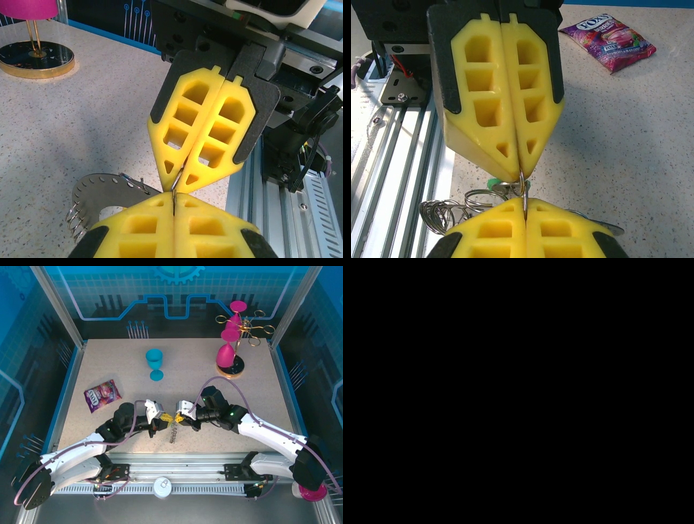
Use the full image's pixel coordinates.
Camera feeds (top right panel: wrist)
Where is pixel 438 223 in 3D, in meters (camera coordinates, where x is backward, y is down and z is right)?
(-0.244, 0.108, -0.100)

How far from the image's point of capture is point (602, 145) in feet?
1.040

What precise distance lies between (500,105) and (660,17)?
648 millimetres

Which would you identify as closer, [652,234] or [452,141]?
[452,141]

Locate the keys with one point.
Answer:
[493,183]

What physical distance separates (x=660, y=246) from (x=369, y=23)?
0.332 m

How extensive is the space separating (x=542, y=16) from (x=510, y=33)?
0.018m

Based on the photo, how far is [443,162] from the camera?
0.290 metres

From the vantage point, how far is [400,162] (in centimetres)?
28.3

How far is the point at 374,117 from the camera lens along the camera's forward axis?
1.041 ft

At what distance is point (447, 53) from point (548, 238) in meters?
0.068

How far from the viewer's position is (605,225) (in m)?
0.255

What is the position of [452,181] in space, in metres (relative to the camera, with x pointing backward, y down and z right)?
(-0.273, 0.065, -0.092)

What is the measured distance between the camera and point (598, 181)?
28.6 cm

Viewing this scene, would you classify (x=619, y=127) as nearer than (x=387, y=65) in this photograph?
Yes

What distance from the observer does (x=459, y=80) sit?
0.241ft

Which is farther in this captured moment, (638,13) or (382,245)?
(638,13)

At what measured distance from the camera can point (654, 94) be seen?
38.4 centimetres
